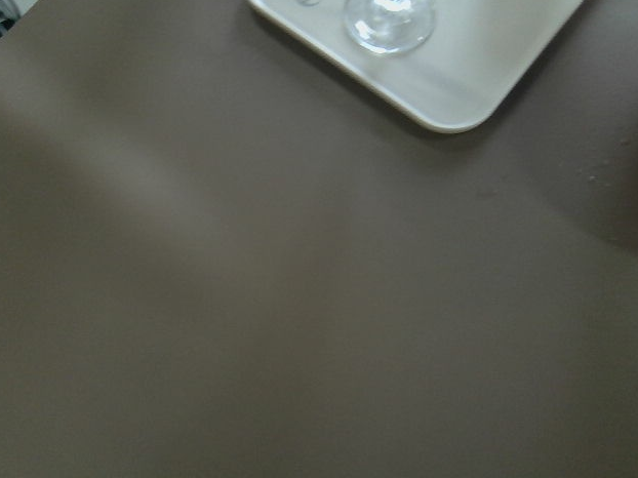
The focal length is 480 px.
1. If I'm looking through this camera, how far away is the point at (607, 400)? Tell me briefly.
28.6 centimeters or so.
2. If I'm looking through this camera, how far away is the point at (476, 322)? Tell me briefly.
30.1 centimeters or so.
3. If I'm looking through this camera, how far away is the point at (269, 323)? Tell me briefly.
30.4 centimeters or so.
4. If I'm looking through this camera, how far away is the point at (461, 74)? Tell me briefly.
34.8 centimeters or so.
